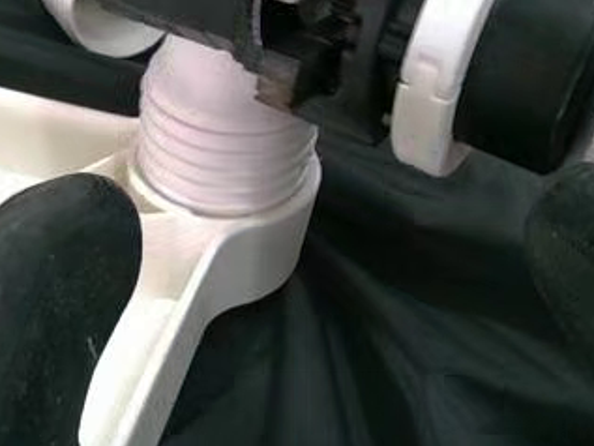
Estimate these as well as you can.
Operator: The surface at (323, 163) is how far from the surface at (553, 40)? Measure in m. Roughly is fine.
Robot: A string stretched from the surface at (553, 40) to the surface at (323, 163) would measure 0.15 metres.
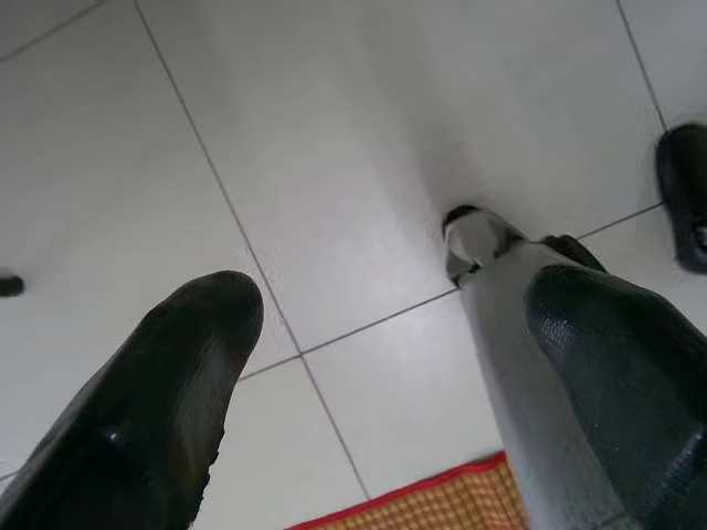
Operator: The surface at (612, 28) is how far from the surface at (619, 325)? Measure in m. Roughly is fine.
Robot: A string stretched from the surface at (619, 325) to the surface at (612, 28) would measure 0.63 metres.
